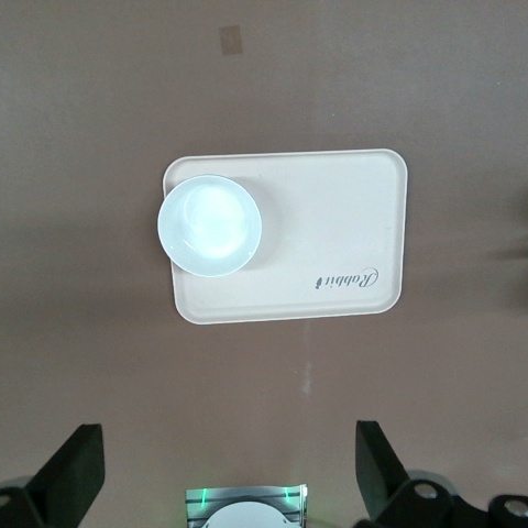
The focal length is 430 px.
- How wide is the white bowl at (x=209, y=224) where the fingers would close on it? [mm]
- That'd be about 120 millimeters.
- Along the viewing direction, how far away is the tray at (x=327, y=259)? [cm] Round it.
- Close to 57 centimeters.
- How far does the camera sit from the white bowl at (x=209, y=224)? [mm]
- I'd say 530 millimeters.
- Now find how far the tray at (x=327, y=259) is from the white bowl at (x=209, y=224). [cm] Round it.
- Roughly 16 centimeters.
